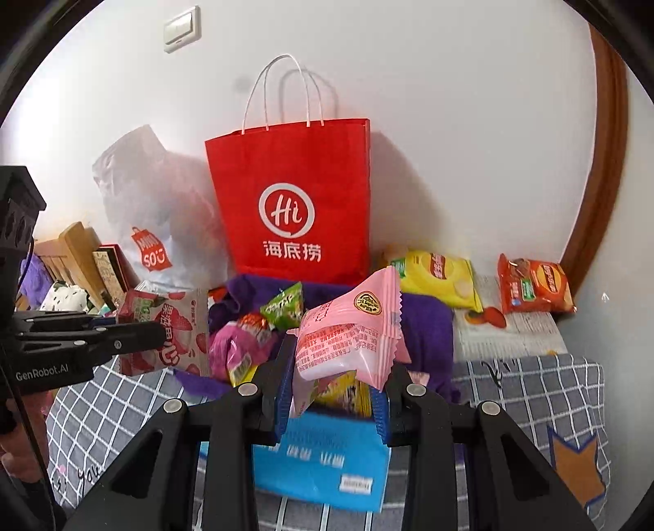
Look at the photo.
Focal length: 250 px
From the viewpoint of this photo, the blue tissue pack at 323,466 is 165mm away.
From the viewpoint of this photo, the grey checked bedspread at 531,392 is 236mm away.
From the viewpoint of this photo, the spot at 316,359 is 91mm away.
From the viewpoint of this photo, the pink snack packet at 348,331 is 87mm away.
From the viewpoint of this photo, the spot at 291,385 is 92mm away.
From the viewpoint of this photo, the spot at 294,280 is 408mm away.
